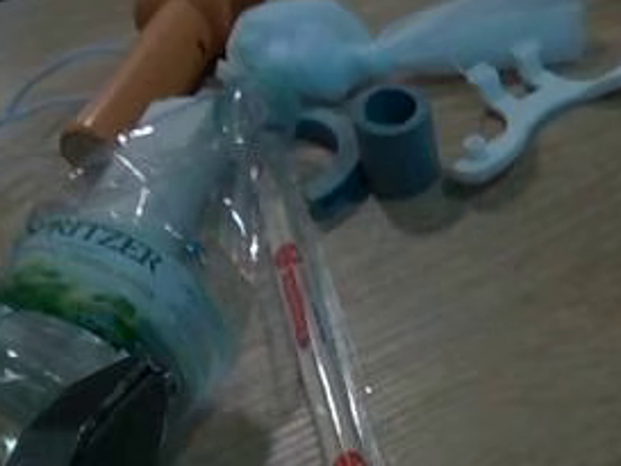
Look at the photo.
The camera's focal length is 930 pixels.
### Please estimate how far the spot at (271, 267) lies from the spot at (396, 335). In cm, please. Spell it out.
six centimetres

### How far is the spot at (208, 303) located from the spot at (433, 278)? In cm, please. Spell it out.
eight centimetres

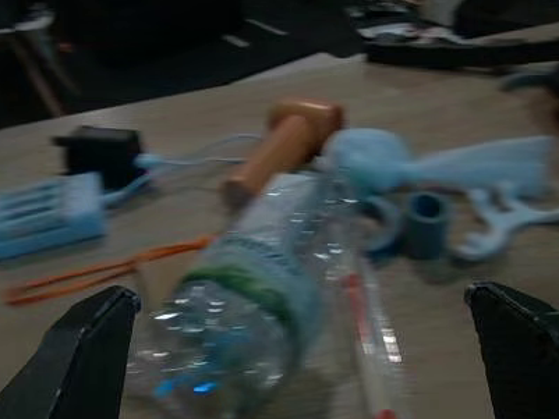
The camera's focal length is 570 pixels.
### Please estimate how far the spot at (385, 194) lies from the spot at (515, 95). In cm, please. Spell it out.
twenty centimetres

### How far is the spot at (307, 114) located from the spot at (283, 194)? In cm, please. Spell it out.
ten centimetres

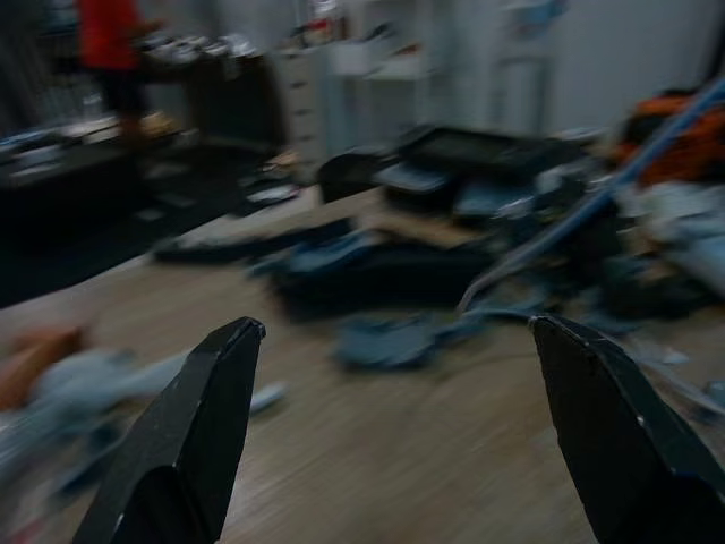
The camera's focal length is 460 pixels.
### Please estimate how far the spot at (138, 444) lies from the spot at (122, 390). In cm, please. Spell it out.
thirty-one centimetres

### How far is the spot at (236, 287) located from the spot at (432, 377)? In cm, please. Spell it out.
twenty-four centimetres

